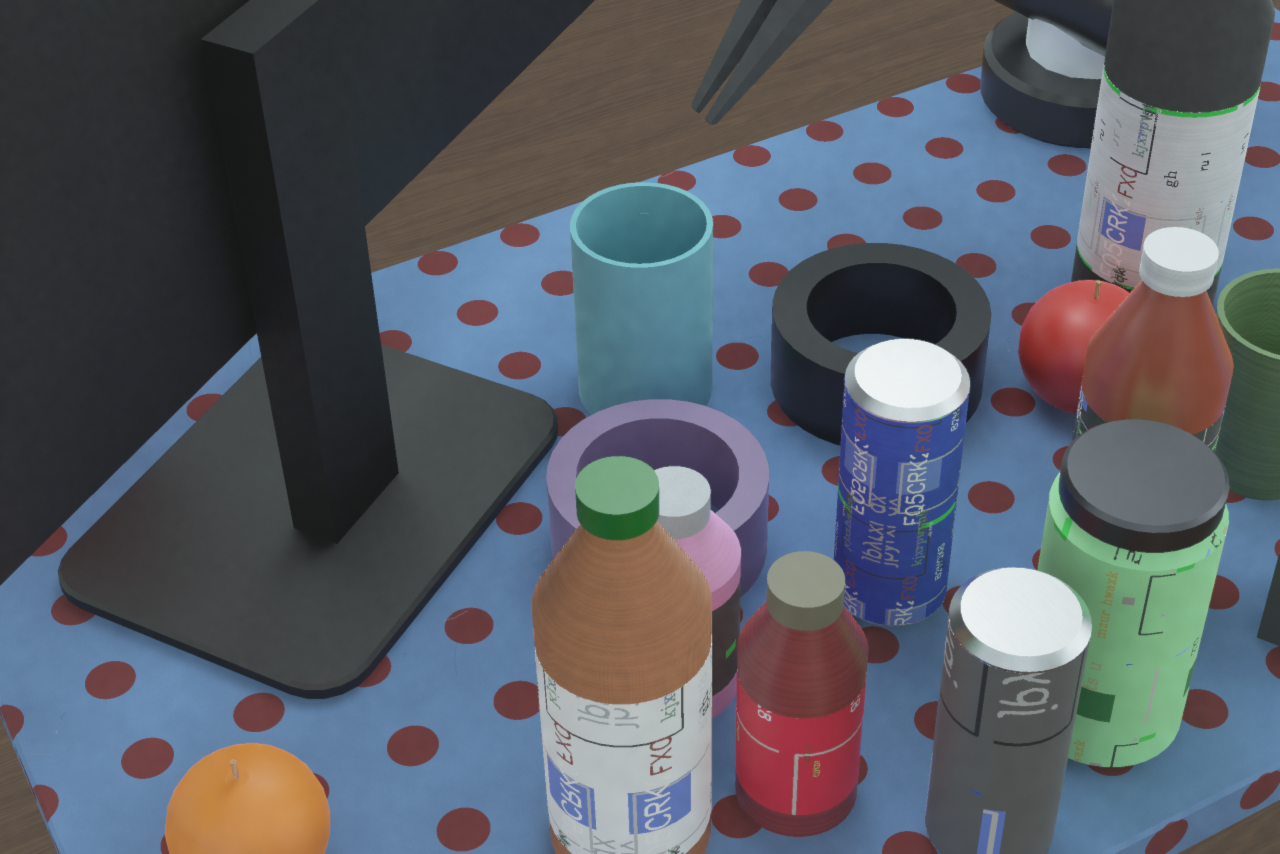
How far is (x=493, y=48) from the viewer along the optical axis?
102.3 centimetres

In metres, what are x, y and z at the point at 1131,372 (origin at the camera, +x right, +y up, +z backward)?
(0.205, 0.023, -0.852)

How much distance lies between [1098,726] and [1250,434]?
0.634 ft

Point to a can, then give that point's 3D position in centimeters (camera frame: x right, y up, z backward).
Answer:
(1005,712), at (13.7, -10.7, -76.3)

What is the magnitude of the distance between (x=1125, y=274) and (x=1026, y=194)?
0.491 feet

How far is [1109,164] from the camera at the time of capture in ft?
3.357

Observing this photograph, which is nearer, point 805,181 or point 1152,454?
point 1152,454

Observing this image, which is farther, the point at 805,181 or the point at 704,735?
the point at 805,181

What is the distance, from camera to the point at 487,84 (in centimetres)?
102.8

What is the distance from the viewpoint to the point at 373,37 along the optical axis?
918 millimetres

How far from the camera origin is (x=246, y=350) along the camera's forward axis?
1097mm

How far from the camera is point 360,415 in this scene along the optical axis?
0.956 metres

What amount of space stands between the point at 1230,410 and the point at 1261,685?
136mm

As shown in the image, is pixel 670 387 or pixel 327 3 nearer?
pixel 327 3

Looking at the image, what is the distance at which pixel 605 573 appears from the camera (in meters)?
0.733

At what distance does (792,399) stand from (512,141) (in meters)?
1.614

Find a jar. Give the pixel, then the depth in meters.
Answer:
(1136, 577), 0.792 meters

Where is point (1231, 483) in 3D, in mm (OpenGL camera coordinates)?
(289, -28, -997)

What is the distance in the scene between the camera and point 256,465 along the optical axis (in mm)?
1015
